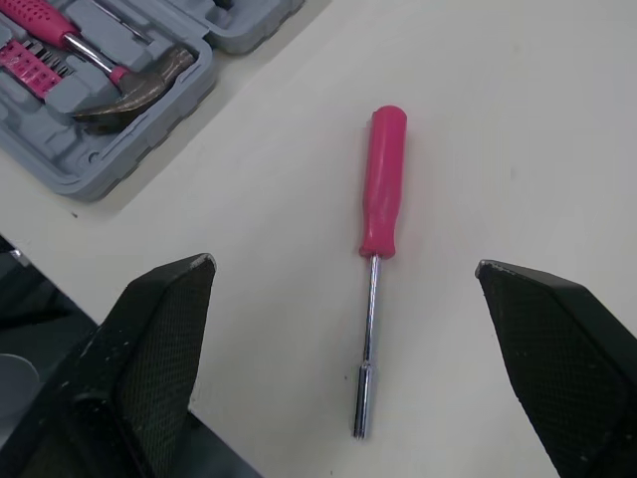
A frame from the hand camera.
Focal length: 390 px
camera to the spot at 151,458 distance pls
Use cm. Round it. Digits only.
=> 6
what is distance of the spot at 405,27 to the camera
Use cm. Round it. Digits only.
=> 25
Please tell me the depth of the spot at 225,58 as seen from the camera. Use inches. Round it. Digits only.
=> 9
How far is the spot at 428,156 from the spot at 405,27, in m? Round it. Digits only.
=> 0.09
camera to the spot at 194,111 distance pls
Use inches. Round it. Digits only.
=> 9
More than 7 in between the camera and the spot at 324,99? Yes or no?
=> Yes
